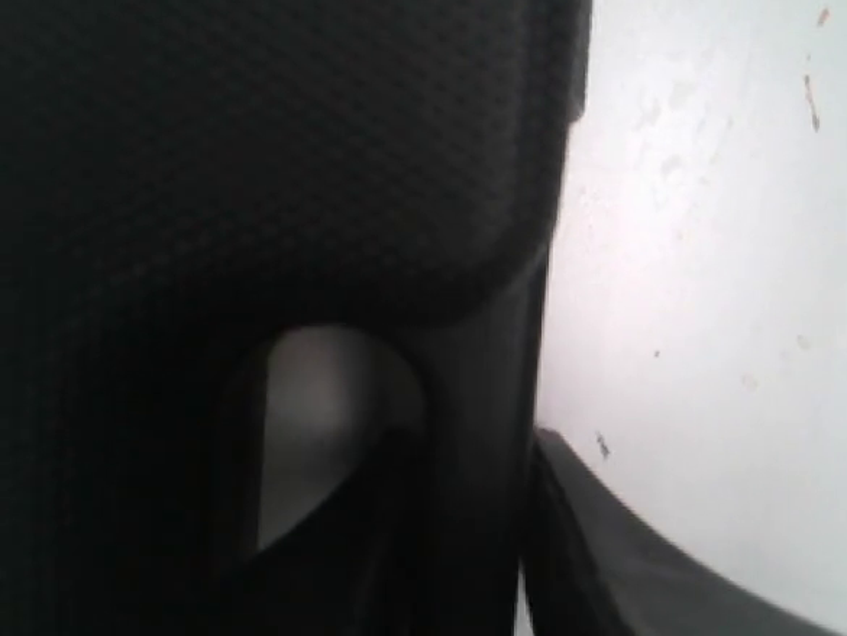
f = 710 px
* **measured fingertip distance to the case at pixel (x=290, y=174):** 0.073 m
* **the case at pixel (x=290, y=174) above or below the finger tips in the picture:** above
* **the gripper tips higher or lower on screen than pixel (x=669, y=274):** lower
